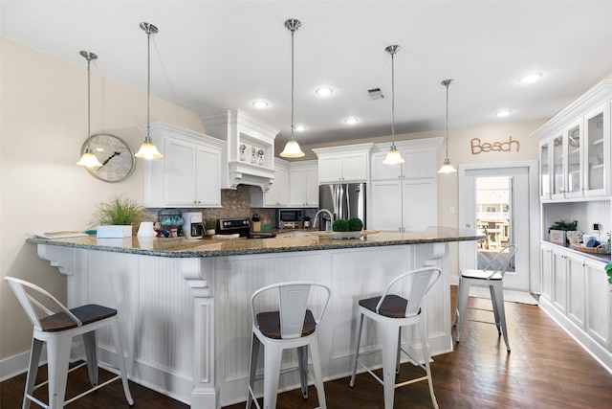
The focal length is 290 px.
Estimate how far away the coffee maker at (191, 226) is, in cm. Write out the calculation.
Edge pixels: (193, 211), (193, 238)
Physical size ≈ 32.9 cm
Apparent size = 238 − 211 = 27 px
Depth = focal length × physical size ÷ apparent size = 290 × 32.9 ÷ 27 = 353.4 cm
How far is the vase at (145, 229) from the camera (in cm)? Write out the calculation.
Edge pixels: (136, 234), (157, 233)
Physical size ≈ 18.7 cm
Apparent size = √((157 − 136)² + (234 − 233)²) = 21 px
Depth = focal length × physical size ÷ apparent size = 290 × 18.7 ÷ 21 = 258.2 cm
